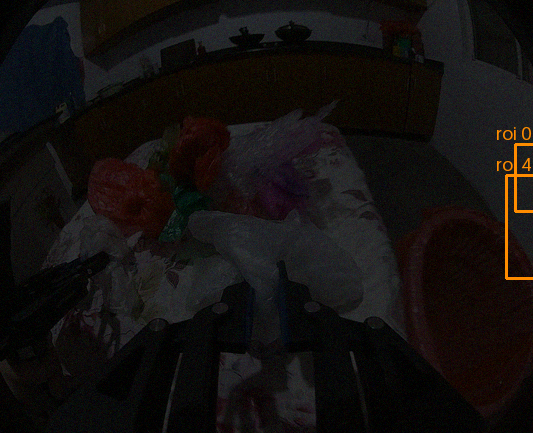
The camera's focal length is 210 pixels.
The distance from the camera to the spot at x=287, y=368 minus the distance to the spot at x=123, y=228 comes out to -10 cm.
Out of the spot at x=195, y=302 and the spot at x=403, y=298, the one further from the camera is the spot at x=403, y=298.
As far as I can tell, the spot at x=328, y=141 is 36 cm from the camera.
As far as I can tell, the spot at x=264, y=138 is 18 cm from the camera.
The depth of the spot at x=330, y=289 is 12 cm.
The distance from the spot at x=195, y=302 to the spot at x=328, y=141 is 36 cm.
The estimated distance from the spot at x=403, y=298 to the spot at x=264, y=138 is 19 cm.
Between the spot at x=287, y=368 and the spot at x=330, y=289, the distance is 7 cm.
